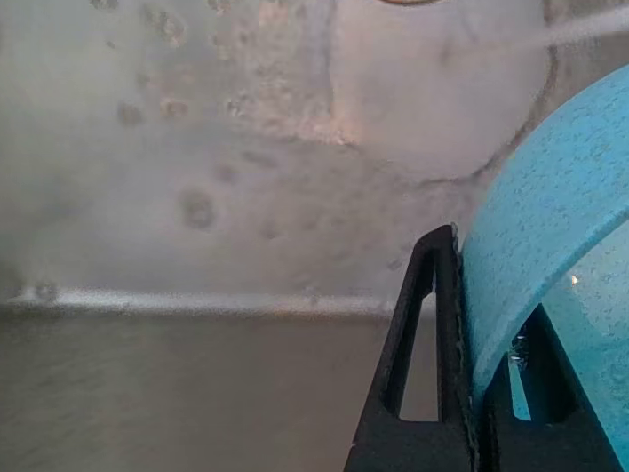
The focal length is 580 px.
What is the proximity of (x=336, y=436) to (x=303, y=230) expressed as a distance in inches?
6.07

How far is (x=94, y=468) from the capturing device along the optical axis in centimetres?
25.1

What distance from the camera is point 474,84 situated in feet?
1.282

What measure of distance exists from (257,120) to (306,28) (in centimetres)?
6.4

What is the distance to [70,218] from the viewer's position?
36.9 centimetres

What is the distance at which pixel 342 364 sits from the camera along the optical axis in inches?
13.43

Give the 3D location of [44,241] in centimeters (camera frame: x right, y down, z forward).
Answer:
(-15.7, 0.4, 36.8)

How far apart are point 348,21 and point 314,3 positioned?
0.93 inches

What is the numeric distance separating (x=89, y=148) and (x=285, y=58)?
5.03 inches

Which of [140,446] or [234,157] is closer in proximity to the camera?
[140,446]

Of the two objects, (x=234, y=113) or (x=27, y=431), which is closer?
(x=27, y=431)

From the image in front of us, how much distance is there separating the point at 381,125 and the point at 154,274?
0.175 meters

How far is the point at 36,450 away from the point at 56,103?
7.60 inches

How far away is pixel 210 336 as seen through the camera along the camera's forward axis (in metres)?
0.361

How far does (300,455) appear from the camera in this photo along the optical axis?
263mm

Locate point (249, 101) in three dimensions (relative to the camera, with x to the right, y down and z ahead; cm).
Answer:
(-3.8, -8.2, 37.2)

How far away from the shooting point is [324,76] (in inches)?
14.81

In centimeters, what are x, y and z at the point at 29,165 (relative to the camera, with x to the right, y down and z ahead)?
(-16.0, -3.9, 35.9)

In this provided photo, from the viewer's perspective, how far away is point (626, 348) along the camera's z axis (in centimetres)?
16.6

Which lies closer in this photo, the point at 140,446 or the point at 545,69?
the point at 140,446

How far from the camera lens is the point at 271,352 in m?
0.348
